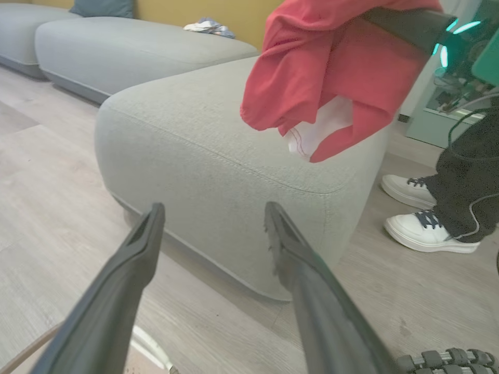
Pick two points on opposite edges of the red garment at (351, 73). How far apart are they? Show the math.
Actual size ≈ 11.7 cm
Edge pixels: (263, 44), (408, 92)
Size in the image = √((408 - 263)² + (92 - 44)²) = 153 px
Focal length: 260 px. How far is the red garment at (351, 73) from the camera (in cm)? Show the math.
Depth = focal length × actual size / size in the image = 260 × 11.7 / 153 = 19.9 cm
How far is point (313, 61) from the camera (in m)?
0.19
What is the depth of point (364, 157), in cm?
44.5
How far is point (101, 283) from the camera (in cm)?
7.1
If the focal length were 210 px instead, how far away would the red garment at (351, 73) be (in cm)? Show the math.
Depth = focal length × actual size / size in the image = 210 × 11.7 / 153 = 16.1 cm
